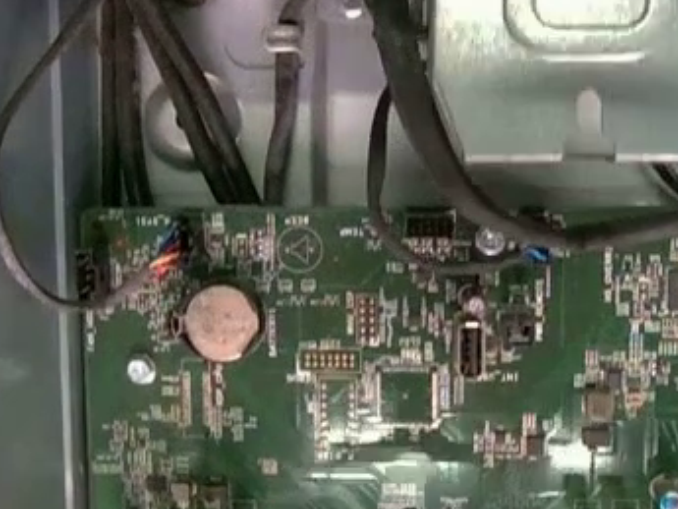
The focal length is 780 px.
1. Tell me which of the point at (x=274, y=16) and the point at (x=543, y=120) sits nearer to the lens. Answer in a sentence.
Of the point at (x=274, y=16) and the point at (x=543, y=120), the one in front from the camera's view is the point at (x=543, y=120).
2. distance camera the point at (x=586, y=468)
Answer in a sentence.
The z-distance from the camera to the point at (x=586, y=468) is 21 centimeters.
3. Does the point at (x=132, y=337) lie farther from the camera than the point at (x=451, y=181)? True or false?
true
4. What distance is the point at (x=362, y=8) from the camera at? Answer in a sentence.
The picture puts the point at (x=362, y=8) at a depth of 21 centimeters.
